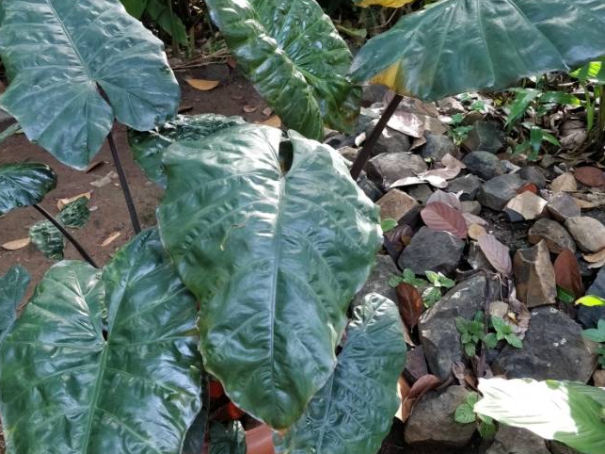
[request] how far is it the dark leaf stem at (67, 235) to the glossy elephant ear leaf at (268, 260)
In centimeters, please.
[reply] Somewhere around 51 cm.
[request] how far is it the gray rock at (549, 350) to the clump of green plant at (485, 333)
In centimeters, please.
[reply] Somewhere around 12 cm.
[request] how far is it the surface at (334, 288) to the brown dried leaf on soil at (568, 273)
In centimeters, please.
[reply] Somewhere around 84 cm.
